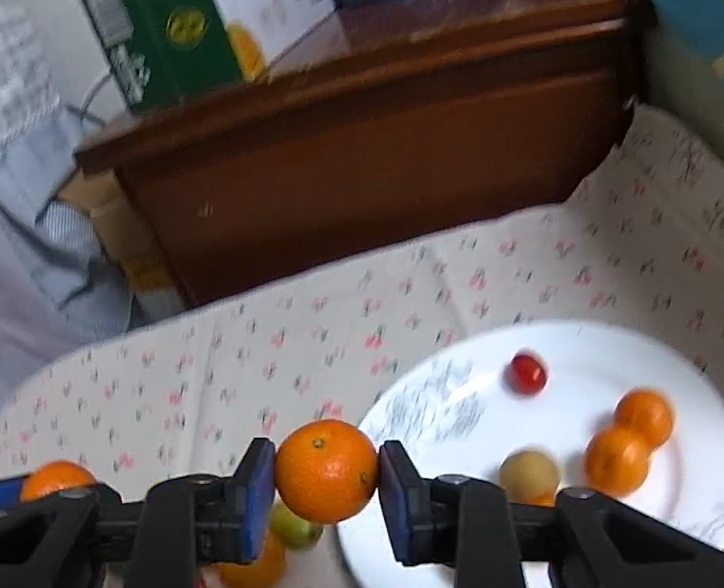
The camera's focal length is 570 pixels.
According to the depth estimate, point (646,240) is 0.37 meters from the camera.
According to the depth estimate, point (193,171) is 0.48 meters from the camera.
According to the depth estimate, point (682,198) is 0.33 meters from the camera.
